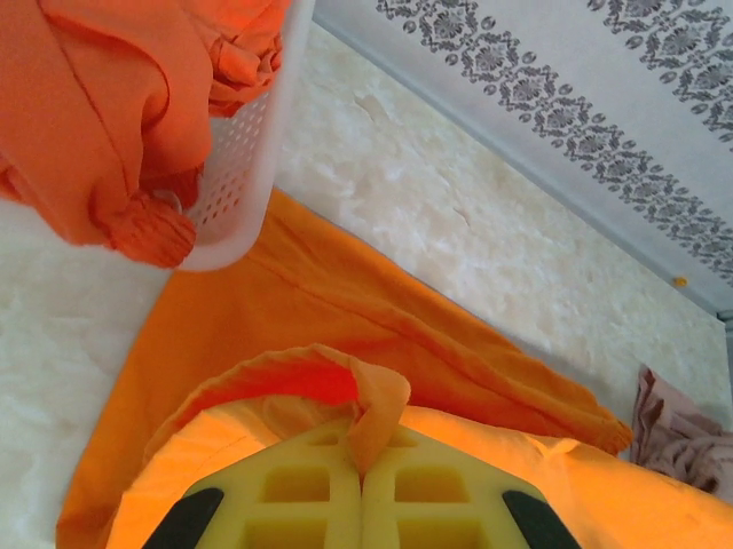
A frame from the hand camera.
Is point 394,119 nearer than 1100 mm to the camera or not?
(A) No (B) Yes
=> B
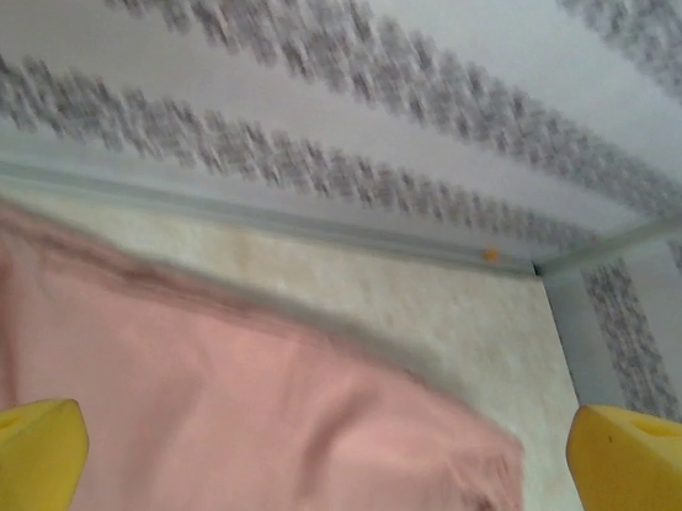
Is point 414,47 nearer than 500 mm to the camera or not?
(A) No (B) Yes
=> B
